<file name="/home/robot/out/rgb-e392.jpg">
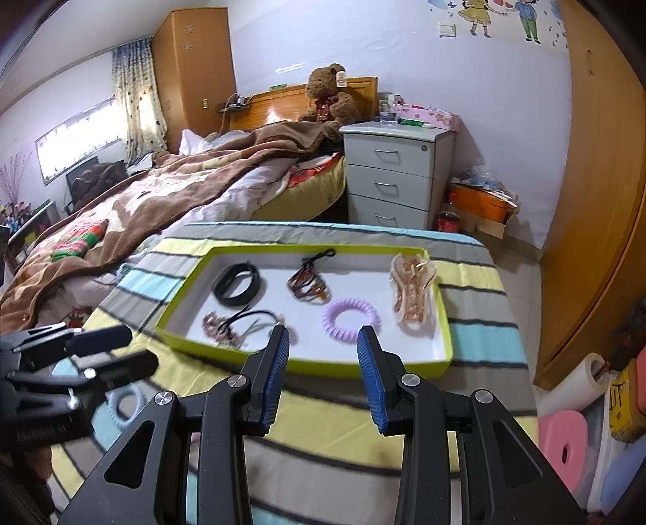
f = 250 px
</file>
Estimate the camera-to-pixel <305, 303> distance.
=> Around 266mm.
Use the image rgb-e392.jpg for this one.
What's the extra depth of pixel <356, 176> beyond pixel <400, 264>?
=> 770mm.
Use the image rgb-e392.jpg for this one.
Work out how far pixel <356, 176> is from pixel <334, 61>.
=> They're about 920mm apart.
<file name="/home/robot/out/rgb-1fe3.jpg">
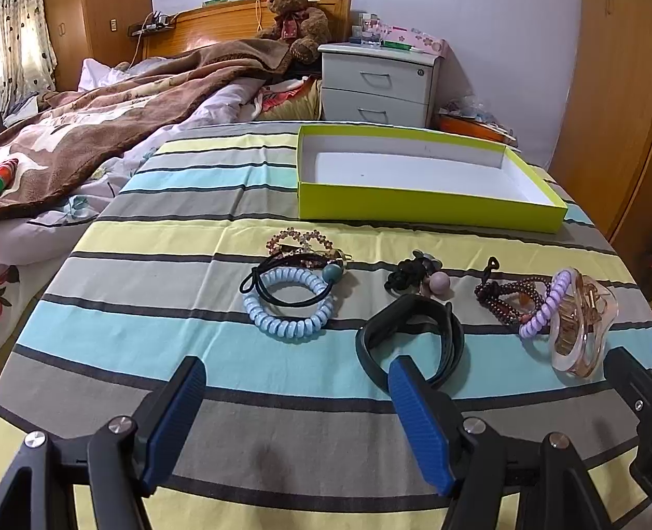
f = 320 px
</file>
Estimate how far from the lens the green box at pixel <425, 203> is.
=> It's about 253mm away.
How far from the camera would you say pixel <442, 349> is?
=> 173mm or so.
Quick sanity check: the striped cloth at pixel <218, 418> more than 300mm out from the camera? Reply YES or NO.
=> NO
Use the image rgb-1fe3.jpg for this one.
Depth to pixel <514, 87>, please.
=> 1094mm.
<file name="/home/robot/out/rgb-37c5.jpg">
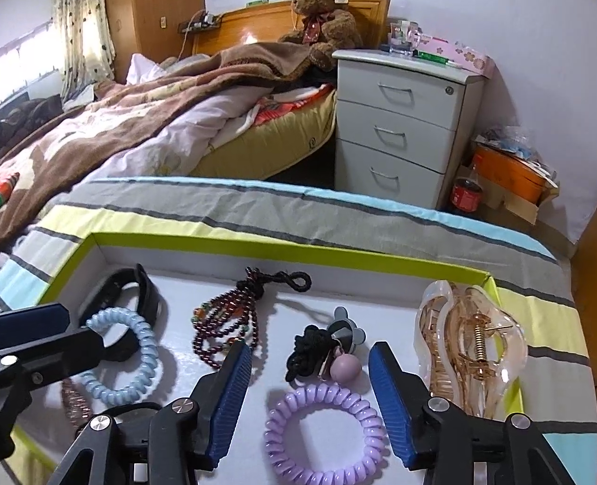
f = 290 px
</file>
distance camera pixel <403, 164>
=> That's 829mm.
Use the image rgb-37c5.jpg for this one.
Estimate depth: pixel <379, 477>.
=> Roughly 92mm.
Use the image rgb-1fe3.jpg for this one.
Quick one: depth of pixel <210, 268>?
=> I'd say 215mm.
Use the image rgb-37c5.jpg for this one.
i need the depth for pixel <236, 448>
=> It's about 105mm away.
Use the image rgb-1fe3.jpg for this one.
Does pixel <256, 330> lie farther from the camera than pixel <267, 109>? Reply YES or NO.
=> NO
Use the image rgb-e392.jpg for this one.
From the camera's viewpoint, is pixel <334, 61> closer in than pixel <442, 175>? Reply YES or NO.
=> NO
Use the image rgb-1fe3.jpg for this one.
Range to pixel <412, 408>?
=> Its depth is about 91mm.
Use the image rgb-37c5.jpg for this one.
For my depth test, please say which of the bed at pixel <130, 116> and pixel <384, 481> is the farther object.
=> the bed at pixel <130, 116>
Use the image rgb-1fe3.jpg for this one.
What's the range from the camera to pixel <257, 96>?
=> Around 910mm.
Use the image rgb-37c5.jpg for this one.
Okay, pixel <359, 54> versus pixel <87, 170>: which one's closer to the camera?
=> Pixel <87, 170> is nearer.
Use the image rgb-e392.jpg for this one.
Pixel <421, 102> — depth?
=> 1005mm from the camera.
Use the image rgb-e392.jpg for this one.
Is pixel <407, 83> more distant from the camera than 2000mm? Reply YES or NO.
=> NO
